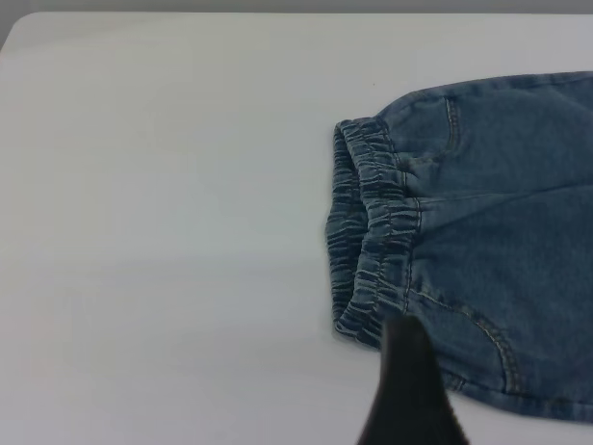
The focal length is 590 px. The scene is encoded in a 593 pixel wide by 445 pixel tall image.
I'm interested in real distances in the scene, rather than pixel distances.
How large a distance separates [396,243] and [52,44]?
0.465m

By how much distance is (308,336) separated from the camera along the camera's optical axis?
0.463 m

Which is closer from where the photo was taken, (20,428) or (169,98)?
(20,428)

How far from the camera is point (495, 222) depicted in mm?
498

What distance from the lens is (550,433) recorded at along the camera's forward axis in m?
0.411

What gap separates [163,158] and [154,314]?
170mm

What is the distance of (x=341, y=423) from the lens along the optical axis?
42.1 cm

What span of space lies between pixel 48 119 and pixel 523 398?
20.09 inches

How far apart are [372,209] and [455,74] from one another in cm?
22.0

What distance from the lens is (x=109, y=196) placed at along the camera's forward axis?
550mm

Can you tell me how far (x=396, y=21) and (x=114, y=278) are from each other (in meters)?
0.439

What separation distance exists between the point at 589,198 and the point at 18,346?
0.485 metres

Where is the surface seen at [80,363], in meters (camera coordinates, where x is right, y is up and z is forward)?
(-0.164, -0.107, 0.453)

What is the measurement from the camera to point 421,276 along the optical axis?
0.472 m

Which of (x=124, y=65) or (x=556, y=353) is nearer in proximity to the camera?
(x=556, y=353)

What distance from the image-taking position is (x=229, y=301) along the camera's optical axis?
482 mm

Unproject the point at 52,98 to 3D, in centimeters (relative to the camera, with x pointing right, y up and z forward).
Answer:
(-25.6, 13.0, 63.0)

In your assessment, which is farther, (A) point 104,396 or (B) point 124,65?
(B) point 124,65

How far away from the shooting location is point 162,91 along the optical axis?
2.080 ft

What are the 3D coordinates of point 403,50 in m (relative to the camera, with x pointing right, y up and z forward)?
(0.121, 0.194, 0.665)

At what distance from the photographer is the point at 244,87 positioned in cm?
63.5
